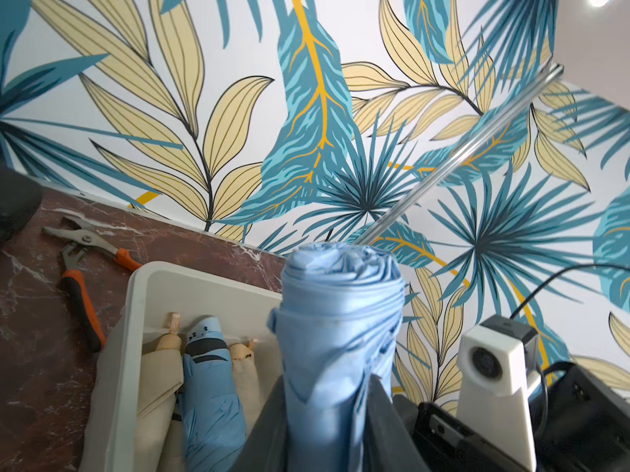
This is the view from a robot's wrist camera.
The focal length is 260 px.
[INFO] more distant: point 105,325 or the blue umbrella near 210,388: point 105,325
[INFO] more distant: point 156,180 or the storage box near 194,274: point 156,180
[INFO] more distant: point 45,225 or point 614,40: point 614,40
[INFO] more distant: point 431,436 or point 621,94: point 621,94
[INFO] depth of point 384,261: 7.9 cm
